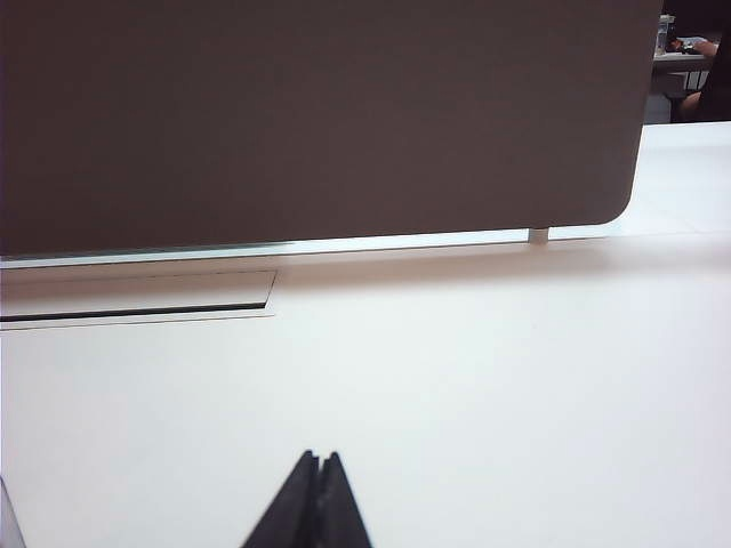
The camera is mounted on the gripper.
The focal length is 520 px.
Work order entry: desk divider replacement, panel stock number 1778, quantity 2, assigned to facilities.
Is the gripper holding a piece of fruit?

No, it is not.

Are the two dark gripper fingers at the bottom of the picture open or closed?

The gripper fingers appear to be closed or very nearly closed.

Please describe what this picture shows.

The picture shows a white tabletop with a dark upright panel across it, the dark tips of a gripper at the bottom edge, and part of a cluttered background at the upper right.

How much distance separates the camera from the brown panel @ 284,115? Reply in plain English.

It's roughly 56.1 centimetres from the lens.

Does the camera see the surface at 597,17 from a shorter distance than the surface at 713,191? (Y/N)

Y.

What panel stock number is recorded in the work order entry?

1778

